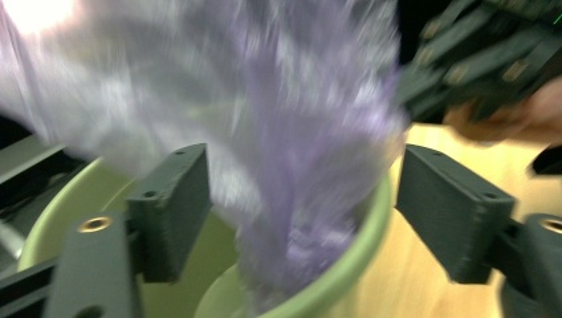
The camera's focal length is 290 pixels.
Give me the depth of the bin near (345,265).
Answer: ~0.114 meters
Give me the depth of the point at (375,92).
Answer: ~0.147 meters
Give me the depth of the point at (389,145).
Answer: ~0.145 meters
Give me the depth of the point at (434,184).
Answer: ~0.086 meters
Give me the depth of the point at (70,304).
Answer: ~0.046 meters
